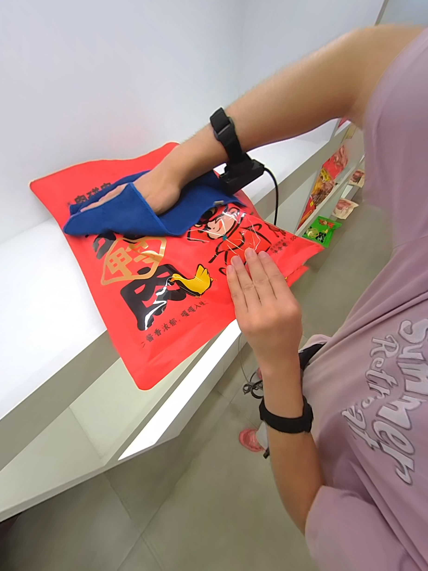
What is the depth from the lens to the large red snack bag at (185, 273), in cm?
29.9
